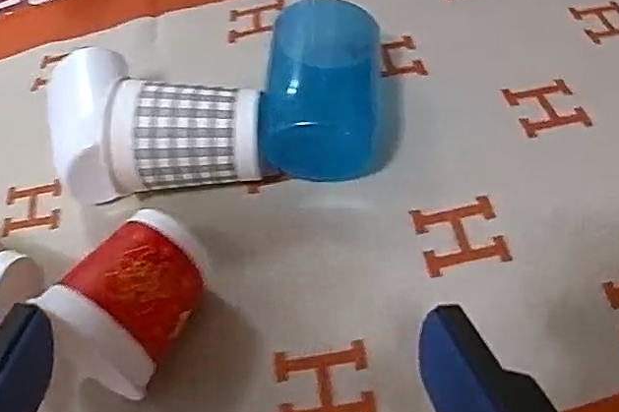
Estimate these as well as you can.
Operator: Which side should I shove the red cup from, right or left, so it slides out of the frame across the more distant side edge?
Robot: left
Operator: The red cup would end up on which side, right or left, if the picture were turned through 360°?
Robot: left
